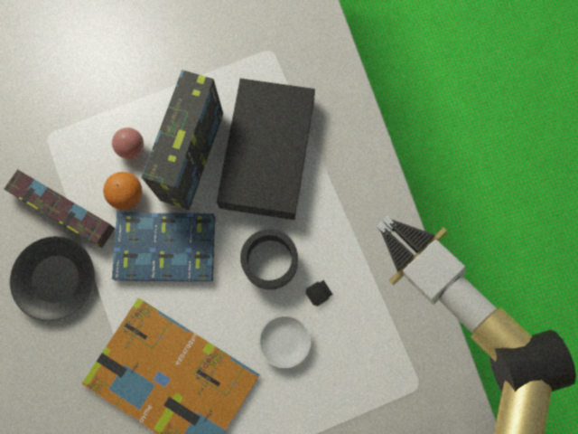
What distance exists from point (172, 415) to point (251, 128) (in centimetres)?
50.0

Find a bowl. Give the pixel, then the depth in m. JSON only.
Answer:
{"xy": [284, 341], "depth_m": 1.123}

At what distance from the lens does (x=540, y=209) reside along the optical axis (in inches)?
74.50

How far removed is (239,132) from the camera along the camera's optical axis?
1159 mm

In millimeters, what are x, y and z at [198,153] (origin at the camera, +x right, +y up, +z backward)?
(-153, 107, -1121)

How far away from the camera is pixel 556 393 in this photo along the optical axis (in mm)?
1778

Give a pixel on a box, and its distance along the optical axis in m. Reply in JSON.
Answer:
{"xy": [60, 208], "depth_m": 1.145}

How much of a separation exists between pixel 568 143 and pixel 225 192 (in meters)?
1.234

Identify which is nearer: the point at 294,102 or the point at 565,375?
the point at 565,375

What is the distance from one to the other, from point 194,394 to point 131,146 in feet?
1.434

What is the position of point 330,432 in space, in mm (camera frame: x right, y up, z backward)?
(68, -355, -1094)

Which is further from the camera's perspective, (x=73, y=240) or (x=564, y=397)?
(x=564, y=397)

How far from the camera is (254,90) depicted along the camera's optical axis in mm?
1176

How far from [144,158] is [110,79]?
17.2 cm

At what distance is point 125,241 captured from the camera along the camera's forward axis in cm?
114.9

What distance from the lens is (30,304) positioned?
1.134 metres

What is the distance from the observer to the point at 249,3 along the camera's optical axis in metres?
1.273

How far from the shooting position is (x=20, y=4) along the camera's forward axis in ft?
4.195
